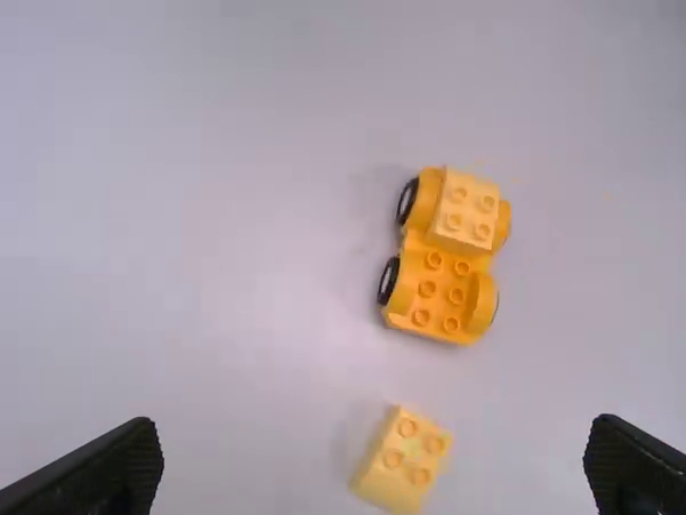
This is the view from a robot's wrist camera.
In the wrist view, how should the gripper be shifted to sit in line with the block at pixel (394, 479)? That's 9 millimetres to the right and 112 millimetres down.
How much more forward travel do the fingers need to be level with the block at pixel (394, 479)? Looks like 82 millimetres.
